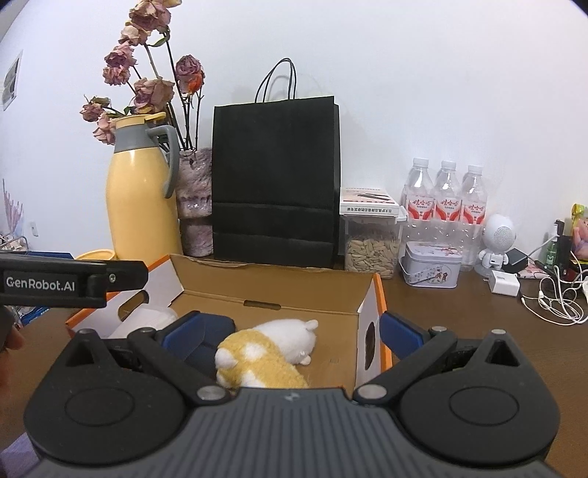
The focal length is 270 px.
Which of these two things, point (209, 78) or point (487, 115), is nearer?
point (487, 115)

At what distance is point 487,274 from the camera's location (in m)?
0.474

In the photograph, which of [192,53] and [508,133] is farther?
[192,53]

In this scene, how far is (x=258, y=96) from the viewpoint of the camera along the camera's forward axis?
0.557m

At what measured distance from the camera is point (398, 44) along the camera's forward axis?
1.441ft

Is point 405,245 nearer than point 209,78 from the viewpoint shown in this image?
Yes

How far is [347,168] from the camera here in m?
0.566

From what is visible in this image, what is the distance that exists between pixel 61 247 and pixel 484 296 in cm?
156.8

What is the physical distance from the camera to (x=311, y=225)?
1.655 feet

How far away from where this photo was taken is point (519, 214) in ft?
1.575

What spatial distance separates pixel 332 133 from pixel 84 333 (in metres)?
0.448

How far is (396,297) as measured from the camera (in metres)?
0.434

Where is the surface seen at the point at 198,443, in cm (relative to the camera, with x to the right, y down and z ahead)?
(-1.7, 3.6, 3.8)

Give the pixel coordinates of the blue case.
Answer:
(206, 342)

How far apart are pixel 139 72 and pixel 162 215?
1.707ft

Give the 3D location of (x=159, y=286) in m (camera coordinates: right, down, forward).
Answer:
(-0.207, 0.063, 0.388)

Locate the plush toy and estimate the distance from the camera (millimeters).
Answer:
(268, 349), 243 millimeters

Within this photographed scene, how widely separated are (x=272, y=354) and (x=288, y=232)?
310mm

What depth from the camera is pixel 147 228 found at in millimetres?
431
